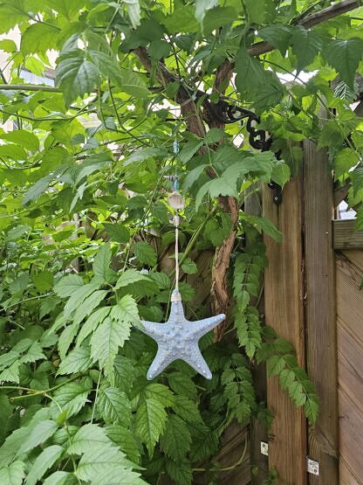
max dimension of the green leaf at (100, 459) - 12 cm
gripper opening for the green leaf at (100, 459) - 7 cm
the serrated green leaf at (109, 341) width - 5 cm
the white hanging cord at (176, 206) measured length - 29 cm
